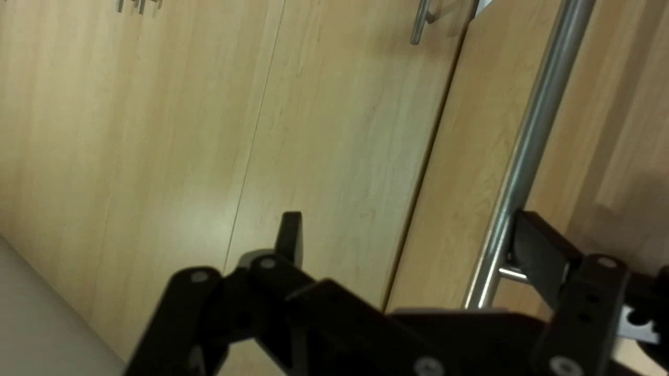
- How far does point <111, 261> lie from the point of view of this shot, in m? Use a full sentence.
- The range from the camera to point <111, 261> is 0.907 metres.
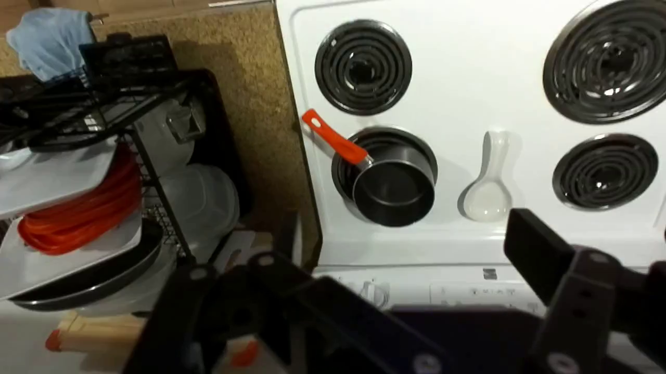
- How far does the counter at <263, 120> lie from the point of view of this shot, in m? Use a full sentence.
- The range from the camera to the counter at <263, 120> is 0.940 metres.
